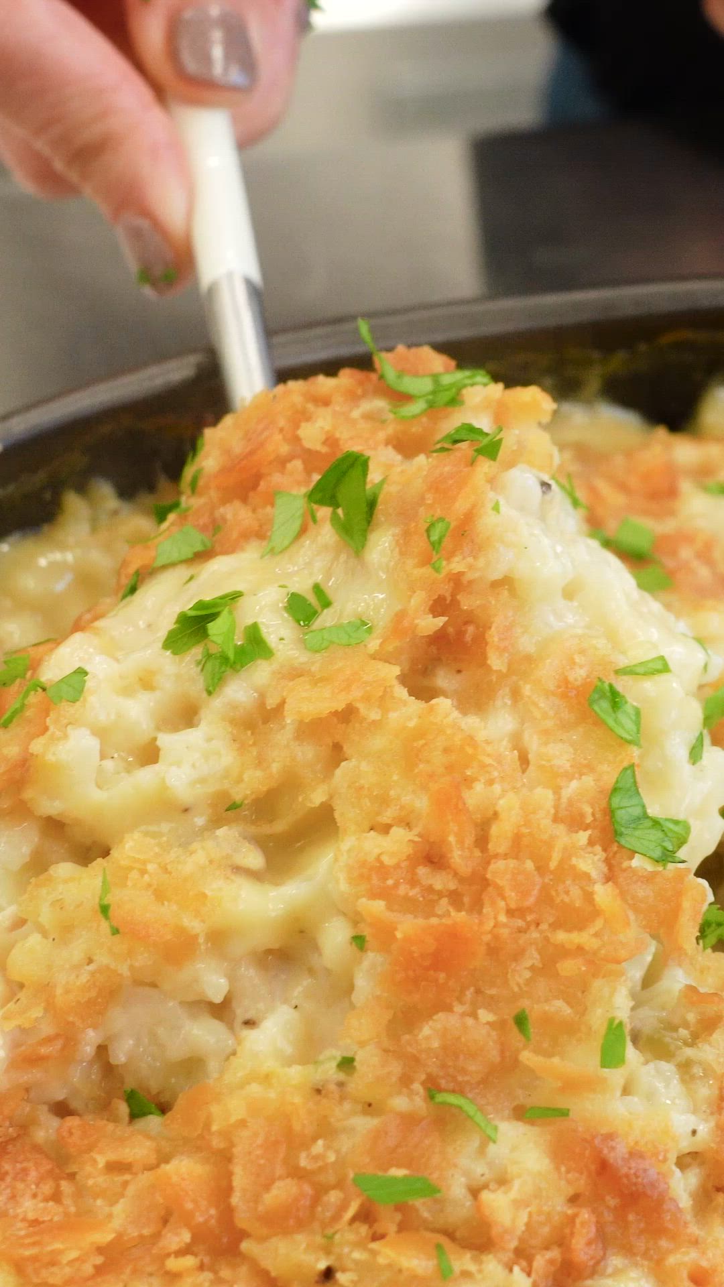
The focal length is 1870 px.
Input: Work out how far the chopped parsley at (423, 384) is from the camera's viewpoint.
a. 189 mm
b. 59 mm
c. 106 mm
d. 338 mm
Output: d. 338 mm
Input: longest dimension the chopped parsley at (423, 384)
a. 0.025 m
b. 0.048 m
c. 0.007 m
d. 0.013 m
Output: a. 0.025 m
